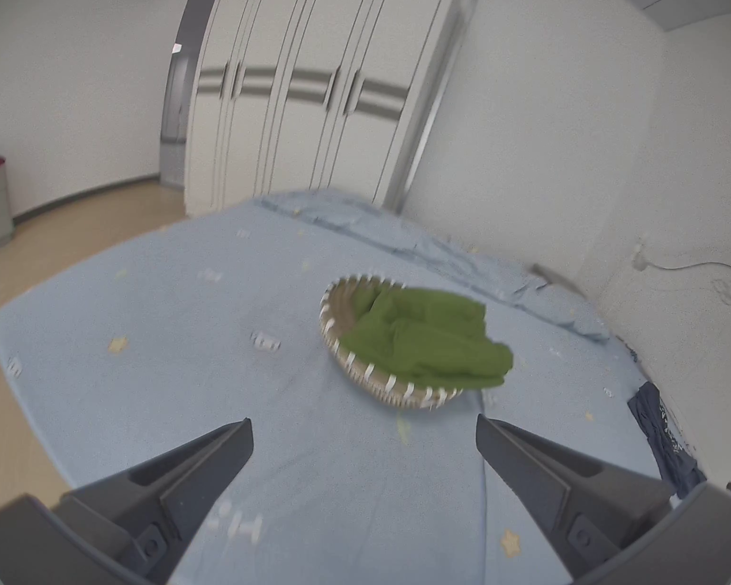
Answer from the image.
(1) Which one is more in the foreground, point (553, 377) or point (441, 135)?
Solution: Point (553, 377).
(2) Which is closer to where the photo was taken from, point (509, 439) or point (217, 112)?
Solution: Point (509, 439).
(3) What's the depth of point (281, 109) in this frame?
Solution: 121cm.
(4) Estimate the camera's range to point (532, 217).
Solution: 157cm.
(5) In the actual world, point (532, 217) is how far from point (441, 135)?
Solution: 89cm.
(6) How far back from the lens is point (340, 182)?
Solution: 135cm.
